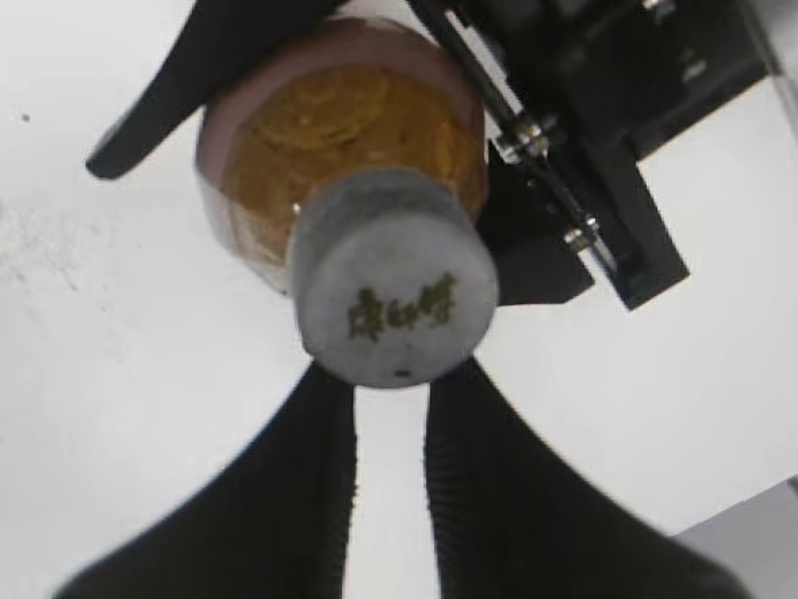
Question: In the gripper frame, what is the left/right and up/down move toward the grey-white cap seen at column 392, row 295?
Answer: 0.1 cm left and 3.1 cm up

